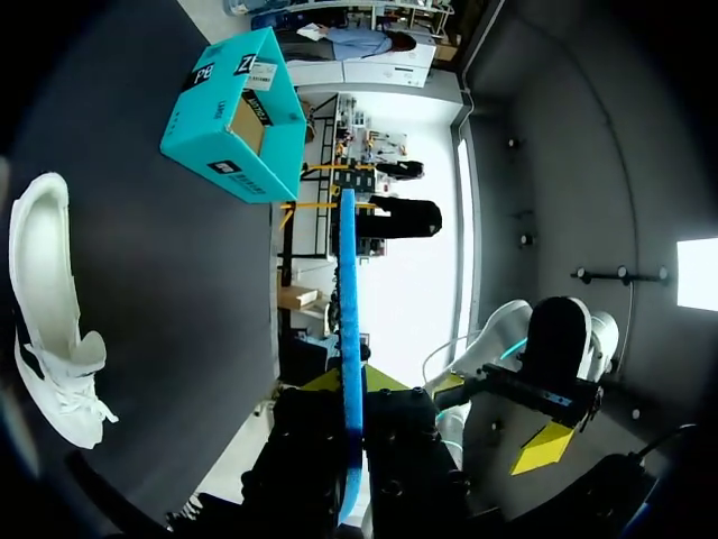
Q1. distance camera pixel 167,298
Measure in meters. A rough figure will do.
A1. around 0.33 m

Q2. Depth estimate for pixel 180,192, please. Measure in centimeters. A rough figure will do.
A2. around 34 cm

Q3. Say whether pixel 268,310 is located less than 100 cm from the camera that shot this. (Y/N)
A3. Y

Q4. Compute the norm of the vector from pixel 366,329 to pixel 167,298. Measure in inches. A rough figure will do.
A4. around 116 in

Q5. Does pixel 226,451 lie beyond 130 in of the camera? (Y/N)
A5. N

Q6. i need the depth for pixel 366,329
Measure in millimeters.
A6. around 3152 mm

